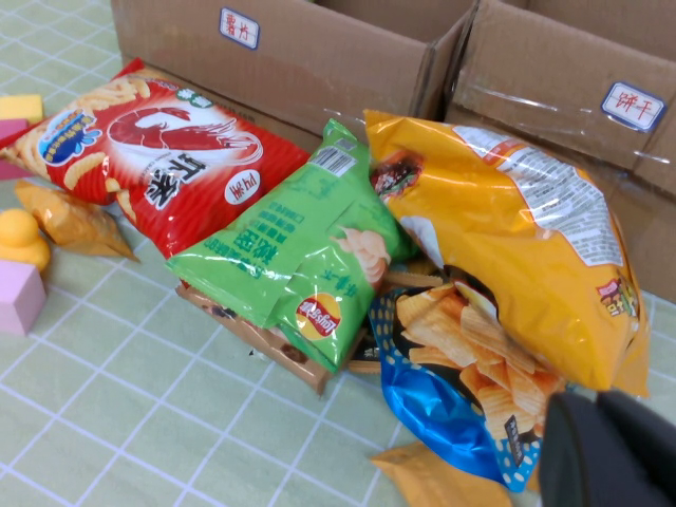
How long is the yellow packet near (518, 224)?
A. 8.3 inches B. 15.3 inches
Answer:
A
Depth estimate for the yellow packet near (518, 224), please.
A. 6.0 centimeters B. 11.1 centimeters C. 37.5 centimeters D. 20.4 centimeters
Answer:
C
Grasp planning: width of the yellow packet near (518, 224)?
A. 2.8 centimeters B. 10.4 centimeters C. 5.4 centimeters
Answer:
B
